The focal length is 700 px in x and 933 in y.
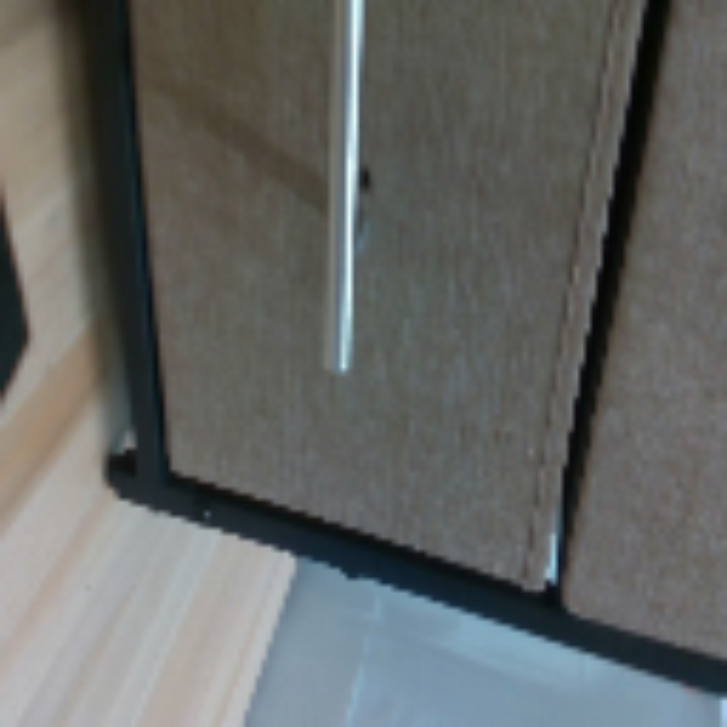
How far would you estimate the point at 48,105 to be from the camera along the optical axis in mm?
334

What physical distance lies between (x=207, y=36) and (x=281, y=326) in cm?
10.1

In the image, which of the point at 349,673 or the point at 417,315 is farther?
the point at 349,673

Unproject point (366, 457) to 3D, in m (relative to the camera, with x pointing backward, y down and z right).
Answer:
(-0.349, 0.036, 0.001)

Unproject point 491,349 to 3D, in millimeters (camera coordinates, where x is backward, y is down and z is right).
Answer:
(-307, -4, 56)

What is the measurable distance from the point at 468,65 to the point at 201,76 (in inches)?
4.43

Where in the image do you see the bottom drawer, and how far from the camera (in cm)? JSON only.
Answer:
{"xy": [428, 315], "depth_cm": 30.9}

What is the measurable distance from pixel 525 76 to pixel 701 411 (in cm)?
12.7

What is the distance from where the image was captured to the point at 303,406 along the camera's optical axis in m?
0.348

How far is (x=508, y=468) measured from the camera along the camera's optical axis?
32.9cm

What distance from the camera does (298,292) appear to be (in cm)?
32.3

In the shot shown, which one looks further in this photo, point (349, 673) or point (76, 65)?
point (349, 673)

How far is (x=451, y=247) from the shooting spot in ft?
0.964

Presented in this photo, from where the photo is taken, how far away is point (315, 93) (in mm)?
284

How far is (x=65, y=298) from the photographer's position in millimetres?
367

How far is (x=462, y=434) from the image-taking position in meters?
0.328

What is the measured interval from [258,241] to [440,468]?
0.388 feet
